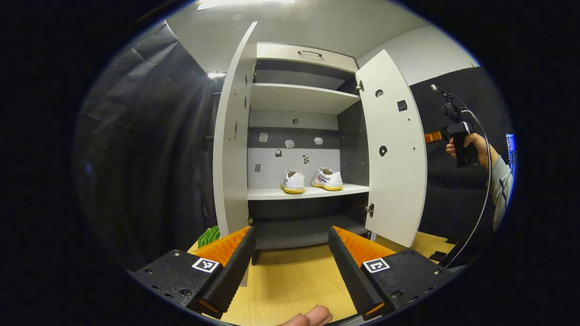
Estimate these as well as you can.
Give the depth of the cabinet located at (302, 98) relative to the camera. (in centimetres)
59.6cm

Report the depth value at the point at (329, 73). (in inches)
22.8in

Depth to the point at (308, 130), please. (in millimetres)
755mm

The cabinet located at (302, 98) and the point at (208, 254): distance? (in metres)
0.664m

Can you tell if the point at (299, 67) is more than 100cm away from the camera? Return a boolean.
false

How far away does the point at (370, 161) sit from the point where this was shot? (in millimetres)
498mm

